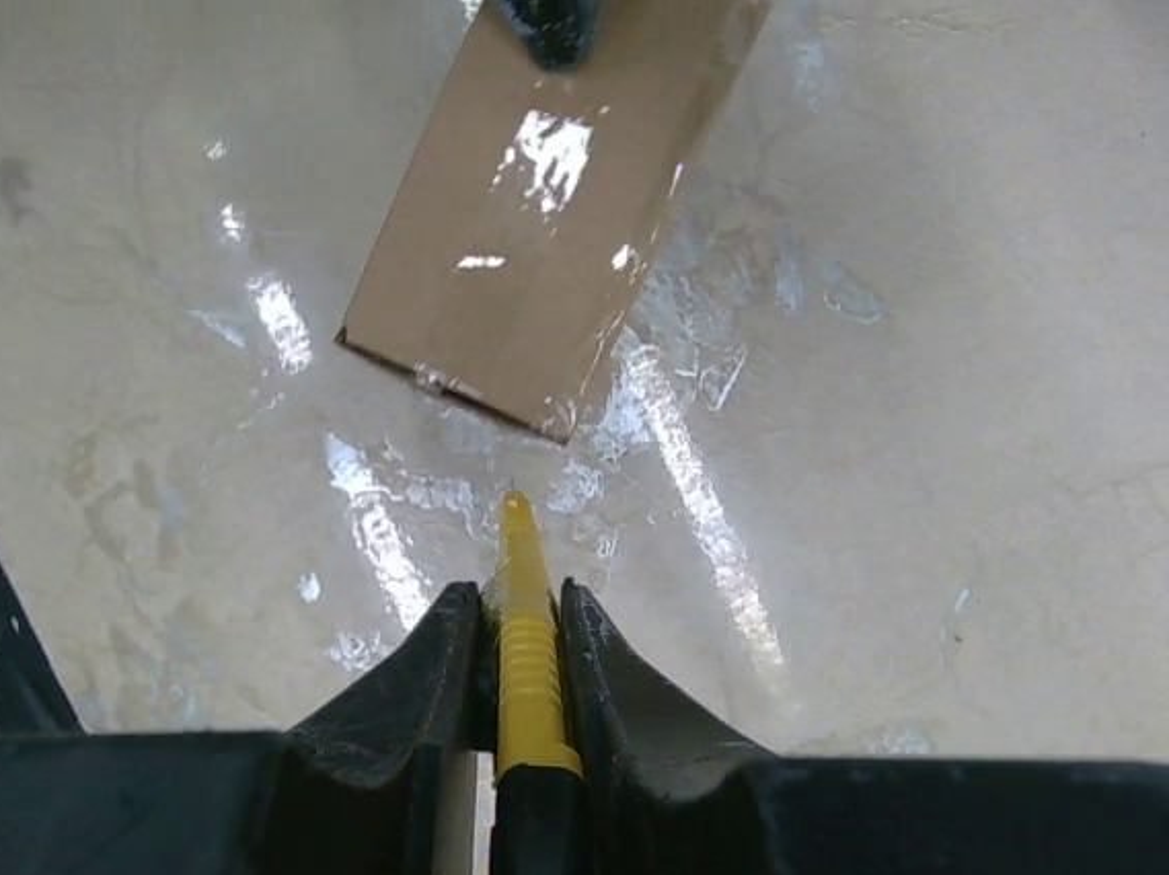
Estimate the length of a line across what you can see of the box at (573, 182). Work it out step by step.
Actual size ~ 5.9 cm
Opposite edges: (430, 117), (665, 225)
Apparent size = sqrt((665 - 430)**2 + (225 - 117)**2) = 259 px
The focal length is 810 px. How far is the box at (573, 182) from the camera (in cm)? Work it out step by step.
Distance = focal length * actual size / apparent size = 810 * 5.9 / 259 = 18.5 cm
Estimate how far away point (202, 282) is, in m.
0.293
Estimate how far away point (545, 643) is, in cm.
11.7
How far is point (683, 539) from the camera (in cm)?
29.3
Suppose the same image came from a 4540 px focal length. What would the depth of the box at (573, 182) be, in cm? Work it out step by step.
Distance = focal length * actual size / apparent size = 4540 * 5.9 / 259 = 103.4 cm
